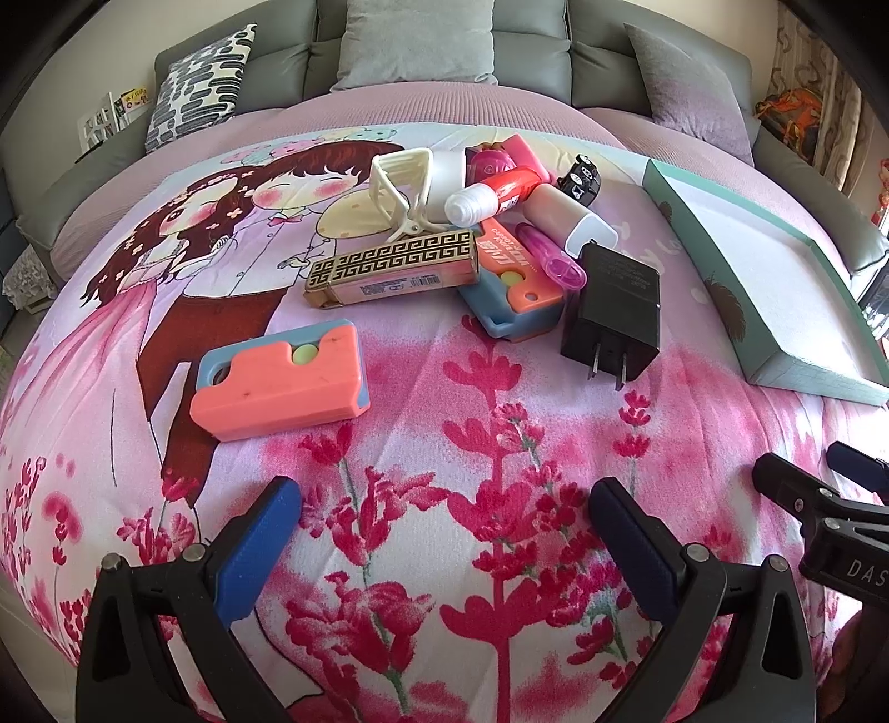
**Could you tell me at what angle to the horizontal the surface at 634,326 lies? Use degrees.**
8

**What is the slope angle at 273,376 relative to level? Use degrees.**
2

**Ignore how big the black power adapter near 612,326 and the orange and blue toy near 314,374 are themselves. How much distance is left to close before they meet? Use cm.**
7.7

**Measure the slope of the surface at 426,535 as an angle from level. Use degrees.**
0

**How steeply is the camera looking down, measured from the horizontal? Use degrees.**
53

